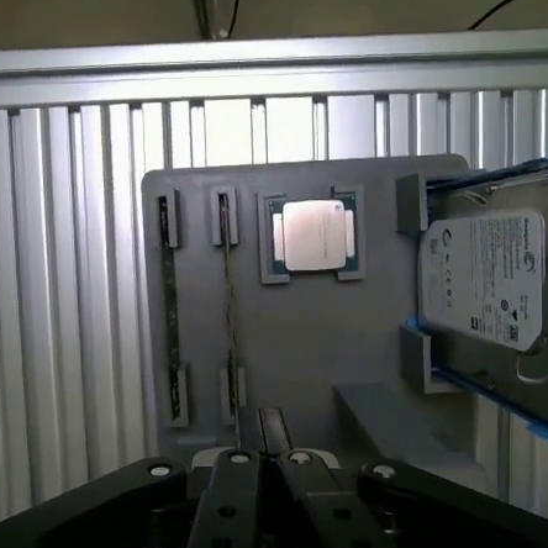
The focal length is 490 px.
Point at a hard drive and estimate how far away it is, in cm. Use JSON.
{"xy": [514, 261], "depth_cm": 20.4}
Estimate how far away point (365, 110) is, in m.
0.311
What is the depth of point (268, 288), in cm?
31.1
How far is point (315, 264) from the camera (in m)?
0.296
